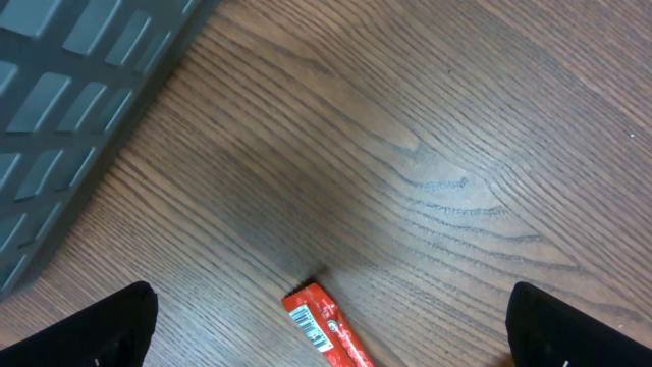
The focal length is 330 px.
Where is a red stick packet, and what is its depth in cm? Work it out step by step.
Position in the image: (316, 314)
Opposite edges: (314, 344), (344, 320)
Apparent size = sqrt((344 - 314)^2 + (344 - 320)^2) = 38 px
Real size ≈ 2.6 cm
Depth = focal length * real size / apparent size = 330 * 2.6 / 38 = 22.6 cm
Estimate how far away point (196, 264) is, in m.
0.229
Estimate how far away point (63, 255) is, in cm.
23.2
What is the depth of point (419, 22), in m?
0.210
